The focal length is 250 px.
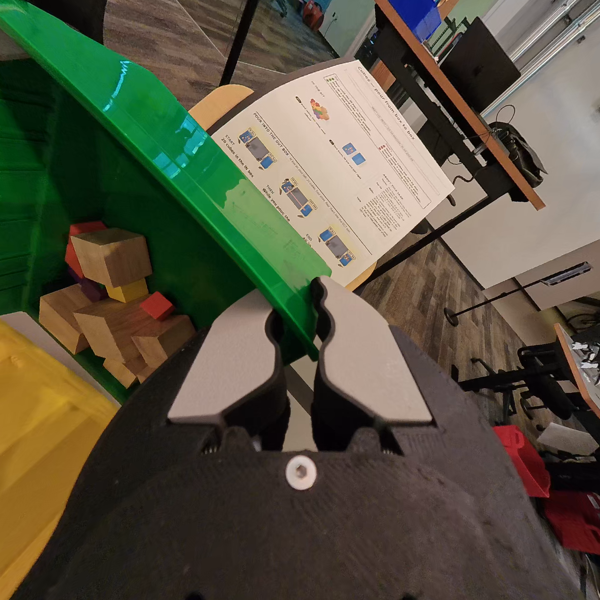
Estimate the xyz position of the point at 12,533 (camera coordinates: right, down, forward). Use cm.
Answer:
(-30.7, 25.0, 26.9)

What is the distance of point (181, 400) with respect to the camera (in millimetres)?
66

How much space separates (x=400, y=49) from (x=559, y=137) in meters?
3.28

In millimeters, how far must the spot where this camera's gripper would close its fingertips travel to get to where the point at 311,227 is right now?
237

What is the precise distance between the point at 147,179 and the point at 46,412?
0.34 metres

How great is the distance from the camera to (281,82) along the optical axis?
0.36 m

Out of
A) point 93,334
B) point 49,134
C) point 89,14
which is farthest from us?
point 89,14

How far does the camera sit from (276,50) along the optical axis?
362.5cm

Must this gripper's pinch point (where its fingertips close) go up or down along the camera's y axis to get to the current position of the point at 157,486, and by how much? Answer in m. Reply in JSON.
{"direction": "down", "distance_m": 0.045}

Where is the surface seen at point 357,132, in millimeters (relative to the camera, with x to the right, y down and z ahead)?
(90, -261, 393)

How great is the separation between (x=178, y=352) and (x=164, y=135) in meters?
0.10

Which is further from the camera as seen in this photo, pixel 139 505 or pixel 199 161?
pixel 199 161

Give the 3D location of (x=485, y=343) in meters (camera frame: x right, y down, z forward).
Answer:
(2.410, 0.567, 3.276)

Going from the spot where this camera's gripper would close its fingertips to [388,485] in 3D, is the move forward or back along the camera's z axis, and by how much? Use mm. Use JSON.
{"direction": "back", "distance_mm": 96}

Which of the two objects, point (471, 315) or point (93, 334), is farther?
point (471, 315)

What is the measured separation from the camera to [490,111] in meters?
3.09

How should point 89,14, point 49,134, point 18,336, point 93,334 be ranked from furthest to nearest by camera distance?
point 89,14, point 18,336, point 93,334, point 49,134

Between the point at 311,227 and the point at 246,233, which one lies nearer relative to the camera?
the point at 246,233

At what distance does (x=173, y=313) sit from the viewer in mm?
257

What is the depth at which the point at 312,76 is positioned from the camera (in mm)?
385

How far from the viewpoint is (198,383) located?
7.1 centimetres

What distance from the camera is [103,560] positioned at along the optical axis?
3.9 cm

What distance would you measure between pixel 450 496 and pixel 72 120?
265 millimetres

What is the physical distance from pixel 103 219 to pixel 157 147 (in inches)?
7.13

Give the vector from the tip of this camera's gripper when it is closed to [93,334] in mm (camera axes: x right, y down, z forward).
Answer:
(-194, 42, 92)

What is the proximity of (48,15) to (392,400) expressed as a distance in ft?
0.71

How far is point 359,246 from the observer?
1.194ft
